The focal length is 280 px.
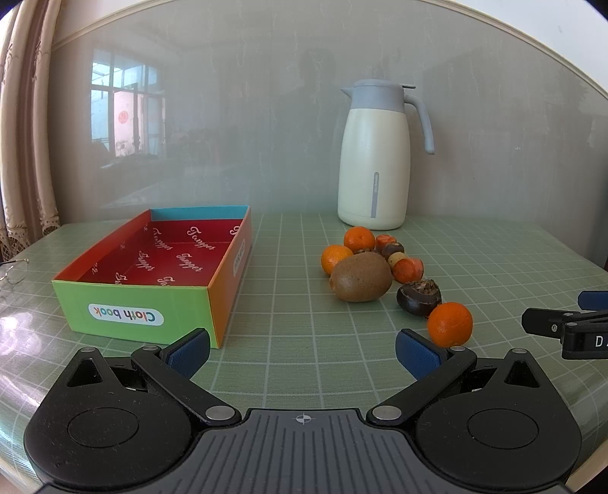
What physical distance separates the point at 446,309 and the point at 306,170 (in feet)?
1.416

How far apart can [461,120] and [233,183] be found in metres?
0.525

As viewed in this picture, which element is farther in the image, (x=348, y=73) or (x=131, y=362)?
(x=348, y=73)

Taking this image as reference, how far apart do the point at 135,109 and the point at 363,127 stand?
1.613 ft

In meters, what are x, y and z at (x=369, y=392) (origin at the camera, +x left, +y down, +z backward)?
(-0.045, 0.088, -0.176)

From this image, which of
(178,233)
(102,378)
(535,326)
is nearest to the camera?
(102,378)

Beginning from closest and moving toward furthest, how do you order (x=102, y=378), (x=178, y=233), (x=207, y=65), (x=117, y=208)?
1. (x=102, y=378)
2. (x=178, y=233)
3. (x=207, y=65)
4. (x=117, y=208)

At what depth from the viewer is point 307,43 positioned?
44.6cm

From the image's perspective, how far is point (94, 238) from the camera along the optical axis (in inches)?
17.02

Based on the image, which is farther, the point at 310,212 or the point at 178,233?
the point at 310,212

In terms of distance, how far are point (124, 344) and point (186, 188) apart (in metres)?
0.440

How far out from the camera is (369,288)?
0.852ft

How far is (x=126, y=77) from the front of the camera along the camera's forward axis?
450 mm

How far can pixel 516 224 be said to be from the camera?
567mm

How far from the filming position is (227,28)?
42.5 cm

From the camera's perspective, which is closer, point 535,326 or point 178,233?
point 535,326

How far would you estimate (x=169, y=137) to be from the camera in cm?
51.8

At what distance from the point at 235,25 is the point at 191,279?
0.522 meters

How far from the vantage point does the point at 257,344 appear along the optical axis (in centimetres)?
22.1

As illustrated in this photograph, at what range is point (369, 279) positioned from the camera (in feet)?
0.850

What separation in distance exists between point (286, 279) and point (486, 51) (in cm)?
69.9

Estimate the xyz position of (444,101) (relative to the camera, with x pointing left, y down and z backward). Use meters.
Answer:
(-0.307, -0.352, -0.491)

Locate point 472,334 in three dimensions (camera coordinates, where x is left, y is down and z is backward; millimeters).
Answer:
(-158, 66, -226)
